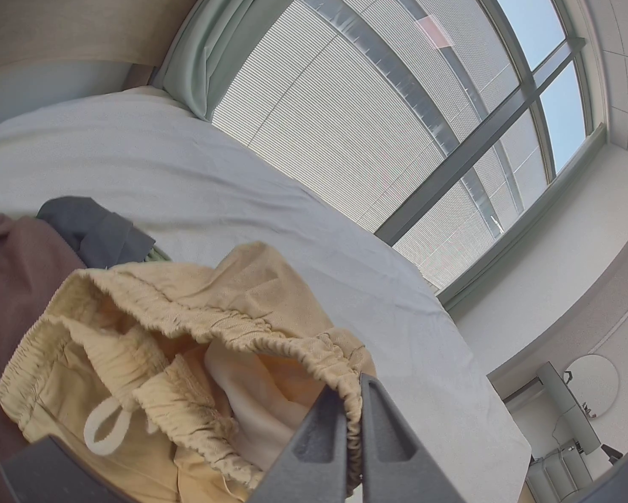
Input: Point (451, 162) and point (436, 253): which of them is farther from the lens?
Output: point (436, 253)
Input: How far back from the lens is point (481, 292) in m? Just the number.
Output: 1.68
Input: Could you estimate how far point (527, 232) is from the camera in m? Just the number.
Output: 1.47
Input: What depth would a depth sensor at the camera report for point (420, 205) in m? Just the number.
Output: 1.35
